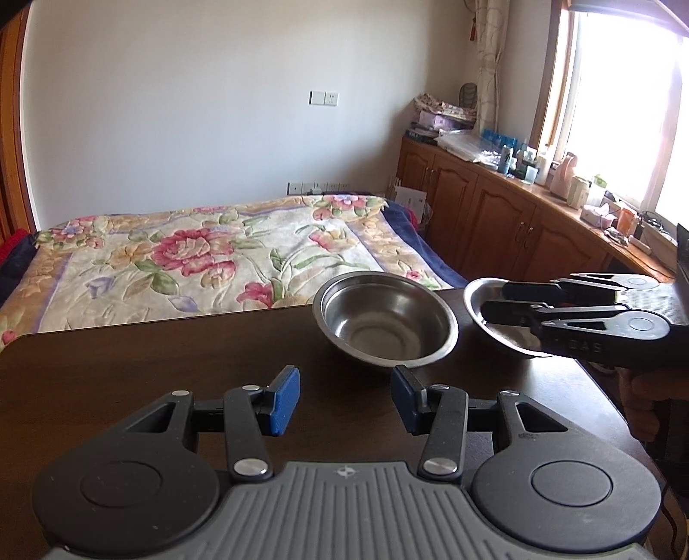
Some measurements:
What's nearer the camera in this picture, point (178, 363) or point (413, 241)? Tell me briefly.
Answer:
point (178, 363)
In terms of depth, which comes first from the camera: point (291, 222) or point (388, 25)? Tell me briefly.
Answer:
Point (291, 222) is in front.
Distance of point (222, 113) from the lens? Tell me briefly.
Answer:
Roughly 1.526m.
